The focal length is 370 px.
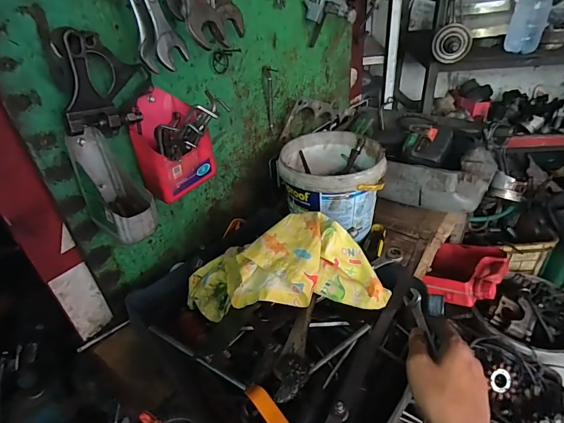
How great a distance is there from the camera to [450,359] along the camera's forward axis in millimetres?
358

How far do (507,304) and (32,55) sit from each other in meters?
1.311

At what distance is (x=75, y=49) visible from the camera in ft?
1.403

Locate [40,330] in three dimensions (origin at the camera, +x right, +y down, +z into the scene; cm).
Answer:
(-85.4, 42.0, 129.0)

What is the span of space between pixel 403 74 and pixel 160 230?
1.383 metres

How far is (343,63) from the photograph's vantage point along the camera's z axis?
0.966 m

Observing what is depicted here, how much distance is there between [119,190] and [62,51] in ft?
0.659

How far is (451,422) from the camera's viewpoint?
31.5 cm

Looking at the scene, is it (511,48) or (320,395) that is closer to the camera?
(320,395)

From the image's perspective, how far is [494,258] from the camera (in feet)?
3.374

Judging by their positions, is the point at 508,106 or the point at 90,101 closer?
the point at 90,101

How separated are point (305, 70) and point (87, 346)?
710 millimetres

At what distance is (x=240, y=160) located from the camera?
0.759 metres

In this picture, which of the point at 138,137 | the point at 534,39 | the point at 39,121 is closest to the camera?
the point at 39,121

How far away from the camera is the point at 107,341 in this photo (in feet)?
2.057

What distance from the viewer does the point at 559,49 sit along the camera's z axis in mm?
1178

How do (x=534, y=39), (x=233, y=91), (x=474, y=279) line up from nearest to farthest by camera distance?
1. (x=233, y=91)
2. (x=474, y=279)
3. (x=534, y=39)

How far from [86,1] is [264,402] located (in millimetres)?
532

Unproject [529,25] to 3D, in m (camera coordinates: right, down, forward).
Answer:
(0.755, -0.567, 1.117)

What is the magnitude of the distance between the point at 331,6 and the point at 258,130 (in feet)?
1.032

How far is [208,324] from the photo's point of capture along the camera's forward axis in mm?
588

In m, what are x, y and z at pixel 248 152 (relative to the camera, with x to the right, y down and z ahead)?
(-0.070, -0.124, 0.770)

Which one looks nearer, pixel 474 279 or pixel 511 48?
pixel 474 279
